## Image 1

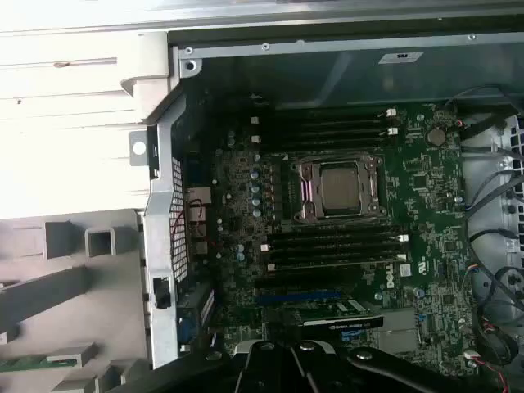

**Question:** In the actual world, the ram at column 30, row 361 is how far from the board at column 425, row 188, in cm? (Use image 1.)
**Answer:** I'd say 47.2 centimeters.

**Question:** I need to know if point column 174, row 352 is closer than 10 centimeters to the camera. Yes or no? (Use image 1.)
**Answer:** No

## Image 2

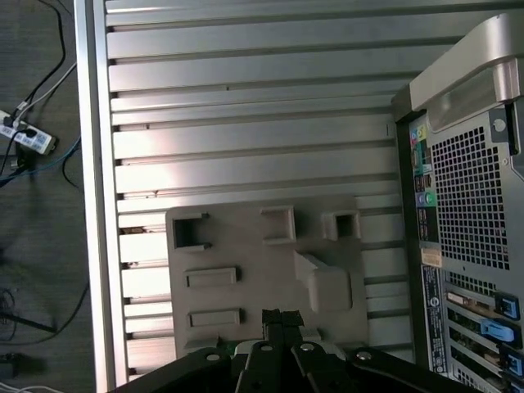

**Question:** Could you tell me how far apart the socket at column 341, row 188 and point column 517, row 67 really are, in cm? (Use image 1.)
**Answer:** ~18.9 centimeters

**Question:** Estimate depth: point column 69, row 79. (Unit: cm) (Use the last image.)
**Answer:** Roughly 122.3 centimeters from the viewpoint.

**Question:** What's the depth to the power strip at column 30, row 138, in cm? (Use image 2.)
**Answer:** Roughly 117.5 centimeters from the viewpoint.

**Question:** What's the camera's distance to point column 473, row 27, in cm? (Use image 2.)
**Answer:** The camera is 38.7 centimeters from point column 473, row 27.

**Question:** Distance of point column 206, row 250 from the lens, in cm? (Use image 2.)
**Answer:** I'd say 36.5 centimeters.

